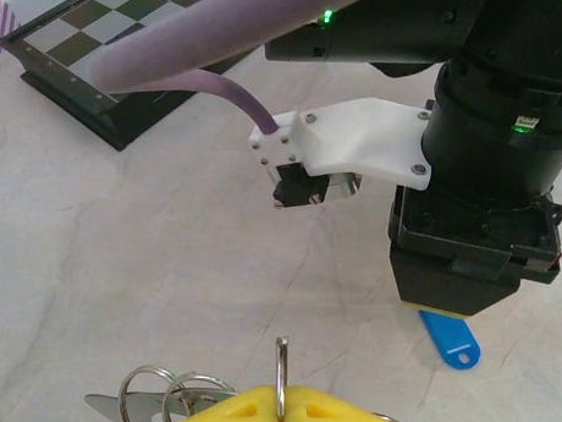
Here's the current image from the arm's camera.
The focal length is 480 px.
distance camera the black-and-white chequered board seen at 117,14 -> The depth is 465 millimetres.
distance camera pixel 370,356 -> The depth is 275 millimetres.
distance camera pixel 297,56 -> The depth is 145 millimetres.
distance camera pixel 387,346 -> The depth is 277 millimetres.
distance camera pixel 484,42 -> The depth is 151 millimetres.
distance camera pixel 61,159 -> The depth is 411 millimetres.
